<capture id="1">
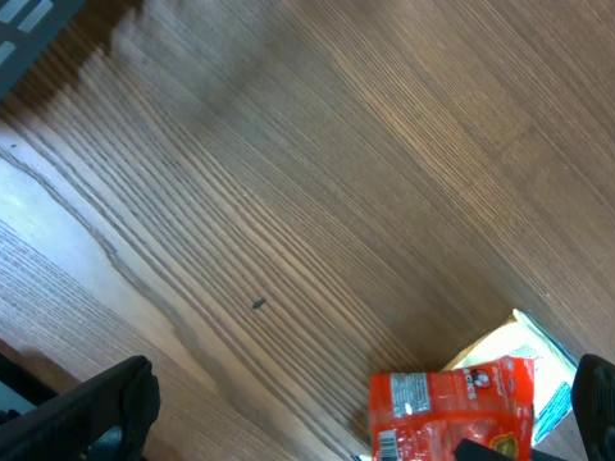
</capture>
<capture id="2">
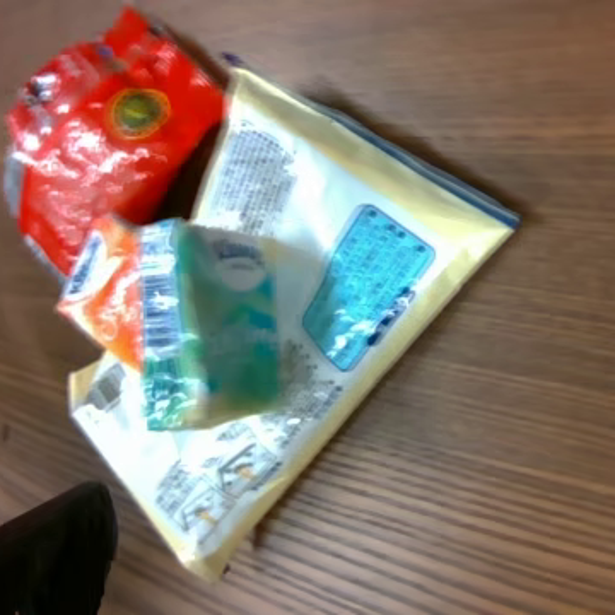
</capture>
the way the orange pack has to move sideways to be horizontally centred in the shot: right.
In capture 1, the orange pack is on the right.
